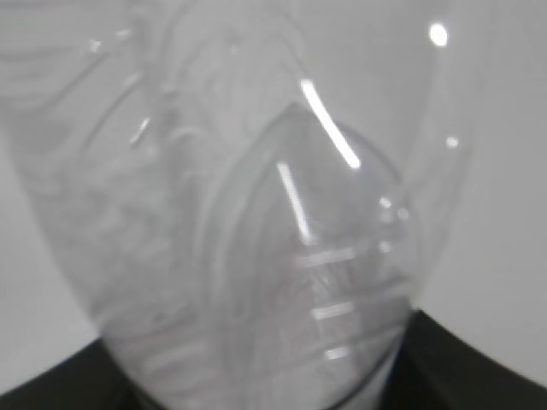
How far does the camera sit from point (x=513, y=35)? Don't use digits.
thirteen inches
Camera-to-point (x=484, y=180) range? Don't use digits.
twelve inches
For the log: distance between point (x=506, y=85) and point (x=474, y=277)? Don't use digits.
six inches
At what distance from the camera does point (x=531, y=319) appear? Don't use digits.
eleven inches
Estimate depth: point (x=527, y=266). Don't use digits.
twelve inches
